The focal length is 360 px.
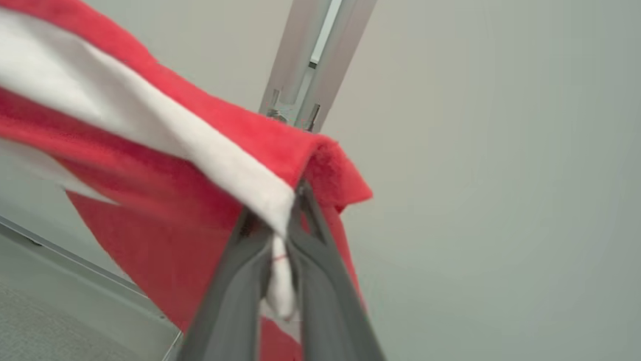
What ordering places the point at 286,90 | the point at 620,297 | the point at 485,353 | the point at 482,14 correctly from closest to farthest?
1. the point at 482,14
2. the point at 286,90
3. the point at 620,297
4. the point at 485,353

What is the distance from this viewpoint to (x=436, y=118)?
0.40 metres

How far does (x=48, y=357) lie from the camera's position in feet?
0.77

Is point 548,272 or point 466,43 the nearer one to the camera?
point 466,43

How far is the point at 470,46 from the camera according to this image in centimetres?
36.5

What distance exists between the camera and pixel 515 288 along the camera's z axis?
477mm

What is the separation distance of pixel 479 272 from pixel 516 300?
0.06 meters

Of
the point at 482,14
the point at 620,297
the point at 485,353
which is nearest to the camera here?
the point at 482,14

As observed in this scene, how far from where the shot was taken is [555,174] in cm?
40.8

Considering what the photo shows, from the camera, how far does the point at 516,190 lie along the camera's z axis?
1.386 feet

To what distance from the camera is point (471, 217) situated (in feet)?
1.46

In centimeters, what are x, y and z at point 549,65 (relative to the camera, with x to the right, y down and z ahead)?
(21.2, -10.8, 36.3)

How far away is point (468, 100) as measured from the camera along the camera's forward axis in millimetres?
388

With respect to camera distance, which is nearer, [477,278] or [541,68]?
[541,68]

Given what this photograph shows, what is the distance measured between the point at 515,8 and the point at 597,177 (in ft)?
0.63

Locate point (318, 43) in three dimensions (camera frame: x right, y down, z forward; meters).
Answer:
(-0.002, -0.146, 0.382)

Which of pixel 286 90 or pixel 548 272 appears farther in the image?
pixel 548 272

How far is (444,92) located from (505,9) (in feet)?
0.29

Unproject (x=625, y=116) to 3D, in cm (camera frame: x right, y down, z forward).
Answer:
(28.5, -6.1, 37.3)

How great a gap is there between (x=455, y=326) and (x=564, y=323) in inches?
4.83

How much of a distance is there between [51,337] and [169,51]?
311 millimetres

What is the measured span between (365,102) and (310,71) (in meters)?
0.07

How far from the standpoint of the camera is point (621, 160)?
392 millimetres
